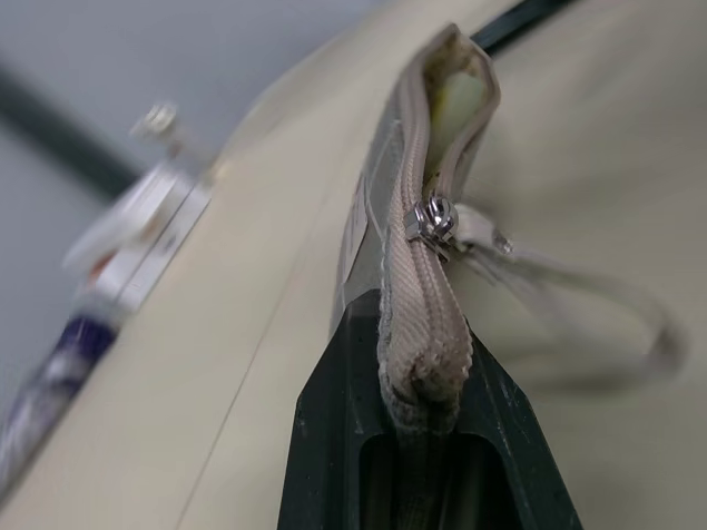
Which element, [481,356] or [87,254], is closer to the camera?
[481,356]

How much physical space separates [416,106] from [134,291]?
491mm

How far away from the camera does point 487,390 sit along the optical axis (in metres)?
0.06

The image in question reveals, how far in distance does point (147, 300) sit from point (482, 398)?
0.53 metres

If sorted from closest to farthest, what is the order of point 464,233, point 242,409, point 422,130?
1. point 464,233
2. point 422,130
3. point 242,409

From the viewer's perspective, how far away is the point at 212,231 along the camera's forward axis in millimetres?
508

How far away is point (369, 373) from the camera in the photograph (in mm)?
65

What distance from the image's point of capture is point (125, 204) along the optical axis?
0.49 metres

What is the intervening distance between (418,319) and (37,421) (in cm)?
51.9

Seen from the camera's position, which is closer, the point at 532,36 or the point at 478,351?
the point at 478,351

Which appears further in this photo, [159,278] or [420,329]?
[159,278]

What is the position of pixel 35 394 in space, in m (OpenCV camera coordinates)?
(-0.323, 0.132, 0.441)

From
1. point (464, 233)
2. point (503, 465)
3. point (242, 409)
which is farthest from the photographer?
point (242, 409)

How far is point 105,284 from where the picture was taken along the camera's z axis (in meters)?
0.50

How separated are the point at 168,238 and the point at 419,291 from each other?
0.54 meters

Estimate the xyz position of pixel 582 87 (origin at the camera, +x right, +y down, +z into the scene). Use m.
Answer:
(0.110, -0.085, 0.210)

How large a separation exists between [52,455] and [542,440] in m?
0.49

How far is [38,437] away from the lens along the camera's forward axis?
435mm

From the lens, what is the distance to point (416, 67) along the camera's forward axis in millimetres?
128

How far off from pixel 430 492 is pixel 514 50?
304mm

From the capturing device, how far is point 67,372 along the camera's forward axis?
462mm

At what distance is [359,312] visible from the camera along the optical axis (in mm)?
77

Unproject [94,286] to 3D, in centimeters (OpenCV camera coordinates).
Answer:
(-29.7, 2.5, 49.9)
